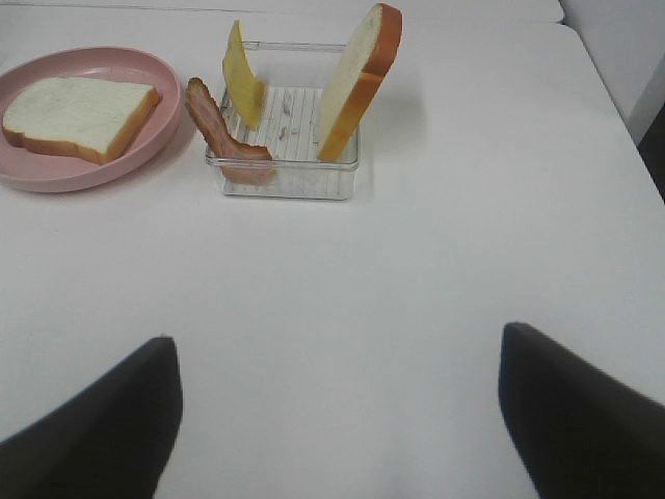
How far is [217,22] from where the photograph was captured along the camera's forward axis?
67.3 centimetres

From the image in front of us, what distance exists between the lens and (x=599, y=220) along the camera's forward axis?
463 mm

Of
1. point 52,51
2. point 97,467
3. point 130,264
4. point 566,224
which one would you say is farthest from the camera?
point 52,51

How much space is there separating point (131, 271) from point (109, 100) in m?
0.206

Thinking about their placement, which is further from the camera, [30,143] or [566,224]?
[30,143]

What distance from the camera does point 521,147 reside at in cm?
52.5

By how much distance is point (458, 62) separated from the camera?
62.0cm

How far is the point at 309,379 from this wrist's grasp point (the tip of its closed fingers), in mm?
255

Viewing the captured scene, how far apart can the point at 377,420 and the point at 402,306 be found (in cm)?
9.2

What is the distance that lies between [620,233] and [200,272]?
0.360 meters

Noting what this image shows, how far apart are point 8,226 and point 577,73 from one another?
24.04 inches

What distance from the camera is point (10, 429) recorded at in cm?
34.1

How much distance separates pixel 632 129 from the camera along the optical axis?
0.560 m

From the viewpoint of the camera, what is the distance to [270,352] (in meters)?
0.378

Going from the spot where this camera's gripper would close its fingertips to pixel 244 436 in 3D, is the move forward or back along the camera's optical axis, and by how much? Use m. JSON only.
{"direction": "forward", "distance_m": 0.220}

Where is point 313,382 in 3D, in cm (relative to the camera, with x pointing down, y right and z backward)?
(10.6, -1.4, -36.4)

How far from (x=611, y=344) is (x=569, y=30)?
0.451m

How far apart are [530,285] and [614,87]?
0.303 meters

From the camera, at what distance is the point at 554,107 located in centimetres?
56.8

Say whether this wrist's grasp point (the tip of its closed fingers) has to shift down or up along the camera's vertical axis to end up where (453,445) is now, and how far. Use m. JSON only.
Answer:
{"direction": "down", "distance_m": 0.107}

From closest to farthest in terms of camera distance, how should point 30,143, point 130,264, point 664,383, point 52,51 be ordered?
point 664,383, point 130,264, point 30,143, point 52,51

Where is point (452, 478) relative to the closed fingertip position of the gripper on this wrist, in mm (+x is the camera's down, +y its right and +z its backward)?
(122, 74, -203)

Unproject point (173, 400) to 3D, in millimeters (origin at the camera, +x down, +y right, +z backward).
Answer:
(37, -34, -113)

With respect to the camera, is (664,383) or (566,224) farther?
(566,224)

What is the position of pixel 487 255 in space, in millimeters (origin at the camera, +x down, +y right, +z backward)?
(21, 130, -437)

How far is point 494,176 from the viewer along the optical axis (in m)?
0.499
